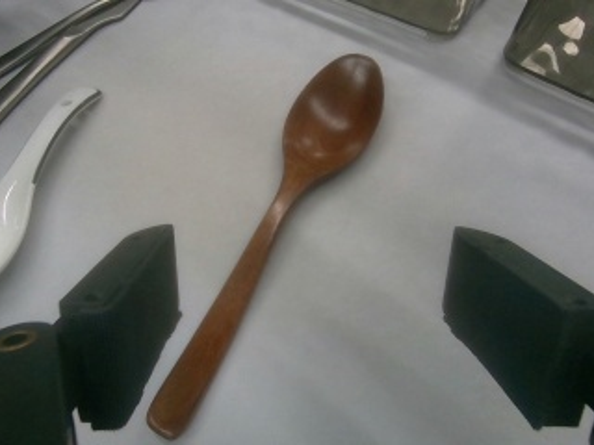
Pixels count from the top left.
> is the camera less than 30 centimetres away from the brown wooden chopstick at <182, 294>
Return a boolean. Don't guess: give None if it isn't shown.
None
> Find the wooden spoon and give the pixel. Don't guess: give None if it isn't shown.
<290, 175>
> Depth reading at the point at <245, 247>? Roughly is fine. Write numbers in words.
seventeen centimetres
